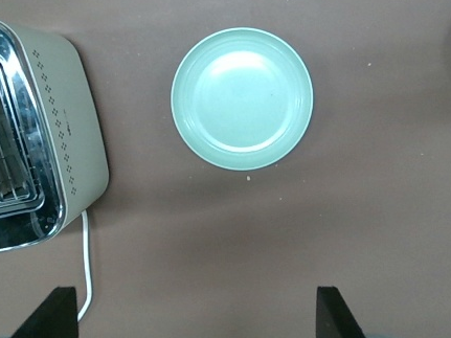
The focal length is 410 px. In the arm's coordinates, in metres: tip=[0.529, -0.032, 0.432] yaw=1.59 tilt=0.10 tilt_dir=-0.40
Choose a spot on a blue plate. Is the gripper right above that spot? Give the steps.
Blue plate: at (243, 92)
Where the gripper would land: (229, 131)
Offset right in the picture ≈ 0.020 m
Offset up in the picture ≈ 0.056 m
Picture right, in the arm's axes = (cos(yaw), sin(yaw)) = (cos(1.59), sin(1.59)) = (-0.019, 1.000)
Picture up, in the arm's axes = (-sin(yaw), cos(yaw)) = (-1.000, -0.019)
Move = offset right × picture right + offset up × picture up = 0.020 × (-0.019, 1.000) + 0.056 × (-1.000, -0.019) = (-0.056, 0.019) m
Goal = tip + move = (0.529, -0.032) + (-0.056, 0.019) = (0.473, -0.013) m
Distance to move = √((-0.056)² + 0.019²) = 0.059 m
Lined up (within 0.02 m)? 0.059 ≥ 0.02, so no
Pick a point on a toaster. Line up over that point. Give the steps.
Toaster: at (15, 79)
Where the gripper would land: (229, 131)
Offset right in the picture ≈ -0.213 m
Offset up in the picture ≈ 0.084 m
Picture right, in the arm's axes = (cos(yaw), sin(yaw)) = (cos(1.59), sin(1.59)) = (-0.019, 1.000)
Picture up, in the arm's axes = (-sin(yaw), cos(yaw)) = (-1.000, -0.019)
Move = offset right × picture right + offset up × picture up = -0.213 × (-0.019, 1.000) + 0.084 × (-1.000, -0.019) = (-0.080, -0.215) m
Goal = tip + move = (0.529, -0.032) + (-0.080, -0.215) = (0.449, -0.247) m
Distance to move = √((-0.080)² + (-0.215)²) = 0.229 m
Lined up already (within 0.02 m)? 0.229 ≥ 0.02, so no
